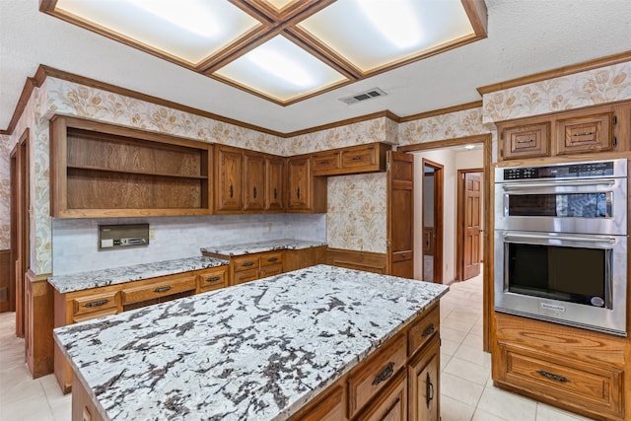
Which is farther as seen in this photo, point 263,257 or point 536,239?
point 263,257

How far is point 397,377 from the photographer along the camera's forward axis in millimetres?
1319

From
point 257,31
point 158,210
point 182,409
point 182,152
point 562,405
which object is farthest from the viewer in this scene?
point 182,152

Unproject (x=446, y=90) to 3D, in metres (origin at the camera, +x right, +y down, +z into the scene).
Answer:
(1.18, -1.09, 2.64)

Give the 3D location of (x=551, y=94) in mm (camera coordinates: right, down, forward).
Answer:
(1810, -892, 2242)

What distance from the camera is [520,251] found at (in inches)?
88.0

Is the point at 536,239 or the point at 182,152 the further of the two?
the point at 182,152

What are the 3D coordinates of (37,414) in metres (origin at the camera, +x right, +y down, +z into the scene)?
(-1.94, 1.43, 2.05)

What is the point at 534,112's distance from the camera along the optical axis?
2.30 metres

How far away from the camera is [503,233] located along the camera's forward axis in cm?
230

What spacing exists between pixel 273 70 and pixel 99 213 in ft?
6.30

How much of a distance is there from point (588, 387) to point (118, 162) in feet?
14.2

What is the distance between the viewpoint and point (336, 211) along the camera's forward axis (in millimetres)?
4059

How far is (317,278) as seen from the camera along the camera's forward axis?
1980 millimetres

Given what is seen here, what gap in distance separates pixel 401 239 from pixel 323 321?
2.39 m

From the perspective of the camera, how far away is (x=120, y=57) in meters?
2.05

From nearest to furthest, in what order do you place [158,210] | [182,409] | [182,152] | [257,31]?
[182,409] → [257,31] → [158,210] → [182,152]

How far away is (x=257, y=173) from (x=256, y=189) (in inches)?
8.9

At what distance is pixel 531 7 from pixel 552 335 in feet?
7.03

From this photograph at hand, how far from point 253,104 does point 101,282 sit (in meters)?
2.10

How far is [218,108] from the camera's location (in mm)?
3145

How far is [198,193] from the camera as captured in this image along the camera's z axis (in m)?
3.58

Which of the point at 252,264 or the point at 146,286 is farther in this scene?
the point at 252,264
